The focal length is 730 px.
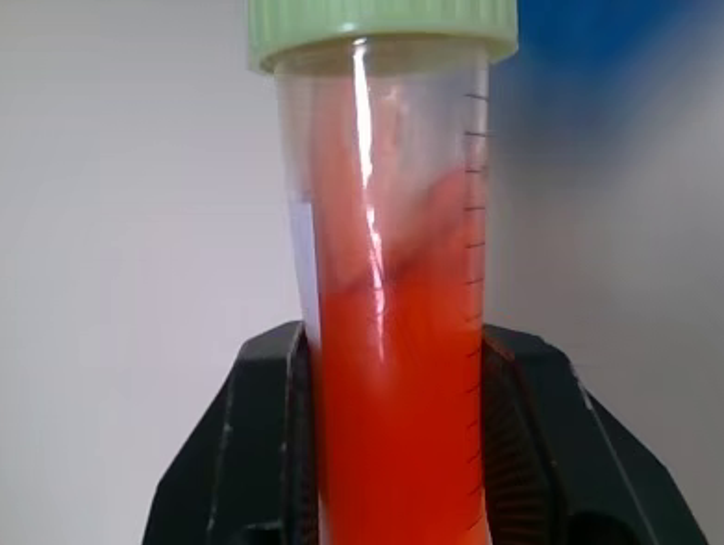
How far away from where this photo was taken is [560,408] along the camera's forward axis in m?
0.075

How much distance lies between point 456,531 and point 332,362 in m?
0.026

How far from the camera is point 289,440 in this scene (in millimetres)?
70

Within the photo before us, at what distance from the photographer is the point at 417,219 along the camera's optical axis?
0.270 feet

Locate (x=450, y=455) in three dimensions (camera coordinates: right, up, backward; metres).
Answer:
(0.011, -0.022, -0.087)

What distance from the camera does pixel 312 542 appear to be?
7.2 cm

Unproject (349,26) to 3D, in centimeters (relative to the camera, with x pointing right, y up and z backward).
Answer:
(-0.1, 2.5, -7.7)

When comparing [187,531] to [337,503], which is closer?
[187,531]

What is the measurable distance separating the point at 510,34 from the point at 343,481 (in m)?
0.055

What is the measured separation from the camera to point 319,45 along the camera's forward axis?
7.9 cm

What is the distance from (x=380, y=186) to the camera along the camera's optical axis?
0.081 m

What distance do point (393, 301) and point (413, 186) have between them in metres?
0.013

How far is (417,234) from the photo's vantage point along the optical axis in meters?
0.082

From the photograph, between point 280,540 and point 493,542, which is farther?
point 493,542

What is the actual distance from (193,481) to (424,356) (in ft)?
0.102

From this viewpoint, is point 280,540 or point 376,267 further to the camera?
point 376,267

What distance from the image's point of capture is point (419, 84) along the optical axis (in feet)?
0.265

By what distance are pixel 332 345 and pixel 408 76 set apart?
1.22 inches

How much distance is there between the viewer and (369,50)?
0.080 meters

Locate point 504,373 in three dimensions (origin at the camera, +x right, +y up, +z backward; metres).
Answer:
(0.016, -0.012, -0.083)
